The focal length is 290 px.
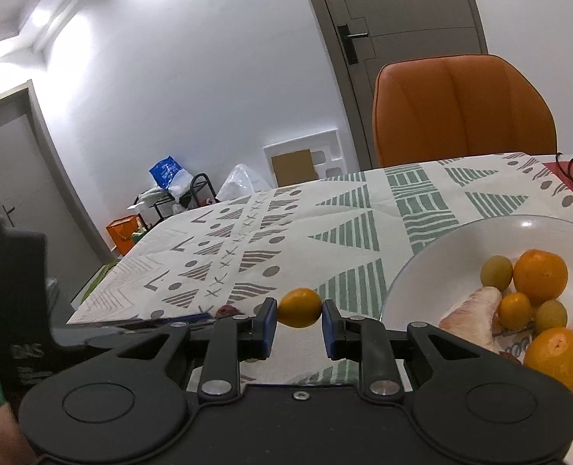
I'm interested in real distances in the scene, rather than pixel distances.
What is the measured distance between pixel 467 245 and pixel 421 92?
51.0cm

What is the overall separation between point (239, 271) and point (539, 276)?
0.276 m

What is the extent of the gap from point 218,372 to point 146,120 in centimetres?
214.4

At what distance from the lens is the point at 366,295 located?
0.714 ft

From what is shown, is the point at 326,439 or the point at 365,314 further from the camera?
the point at 365,314

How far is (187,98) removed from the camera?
162.4cm

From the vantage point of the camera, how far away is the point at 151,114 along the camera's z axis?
68.26 inches

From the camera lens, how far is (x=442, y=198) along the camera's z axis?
0.963 ft

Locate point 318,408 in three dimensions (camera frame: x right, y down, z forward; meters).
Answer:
(0.006, 0.036, 0.051)

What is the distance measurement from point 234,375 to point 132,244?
262.5 centimetres

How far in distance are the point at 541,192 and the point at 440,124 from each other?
38.9 cm

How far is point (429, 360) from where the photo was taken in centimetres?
6.3

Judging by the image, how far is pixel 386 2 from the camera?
41.86 inches

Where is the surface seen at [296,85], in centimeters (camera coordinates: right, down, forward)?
(4.9, -82.5, 146.2)

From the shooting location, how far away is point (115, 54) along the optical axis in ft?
4.920

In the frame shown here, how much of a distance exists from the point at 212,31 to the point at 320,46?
2.139ft

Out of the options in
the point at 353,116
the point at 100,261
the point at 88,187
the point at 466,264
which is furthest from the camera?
the point at 100,261

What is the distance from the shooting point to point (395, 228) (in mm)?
279

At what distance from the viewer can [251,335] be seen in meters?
0.094

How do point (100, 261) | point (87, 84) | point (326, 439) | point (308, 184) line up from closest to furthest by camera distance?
point (326, 439), point (308, 184), point (87, 84), point (100, 261)

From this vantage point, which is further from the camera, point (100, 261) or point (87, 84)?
point (100, 261)

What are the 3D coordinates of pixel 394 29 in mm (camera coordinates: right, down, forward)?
(549, -1073, 1147)

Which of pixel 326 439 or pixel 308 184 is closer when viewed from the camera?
pixel 326 439
